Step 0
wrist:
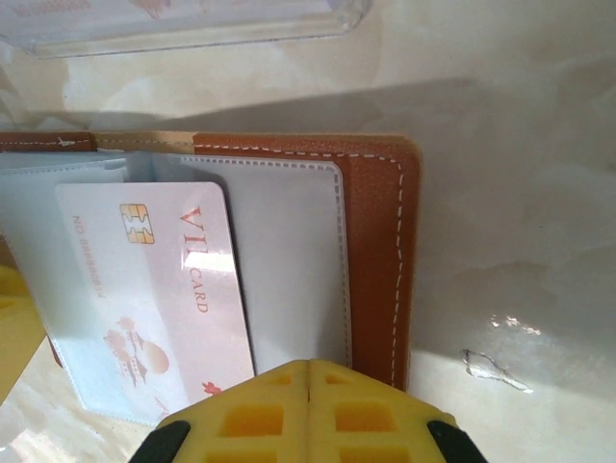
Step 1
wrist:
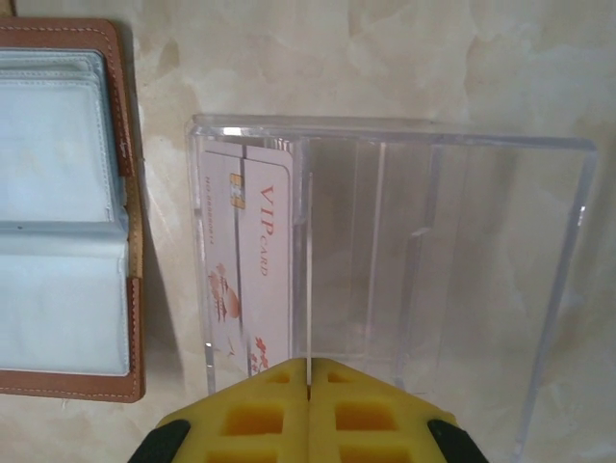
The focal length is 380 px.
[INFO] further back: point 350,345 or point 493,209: point 350,345
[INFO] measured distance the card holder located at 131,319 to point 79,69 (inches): 4.0
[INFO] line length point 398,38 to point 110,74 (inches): 4.3
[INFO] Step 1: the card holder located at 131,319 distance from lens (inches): 6.4
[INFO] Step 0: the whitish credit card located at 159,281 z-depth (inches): 4.2
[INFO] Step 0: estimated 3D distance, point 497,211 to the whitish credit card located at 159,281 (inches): 3.5
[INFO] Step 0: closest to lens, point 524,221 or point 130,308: point 524,221
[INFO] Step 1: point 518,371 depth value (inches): 6.9
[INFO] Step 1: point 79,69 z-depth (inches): 5.4
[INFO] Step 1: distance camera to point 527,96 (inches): 5.5
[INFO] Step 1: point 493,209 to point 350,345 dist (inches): 3.4
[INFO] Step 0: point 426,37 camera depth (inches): 3.0
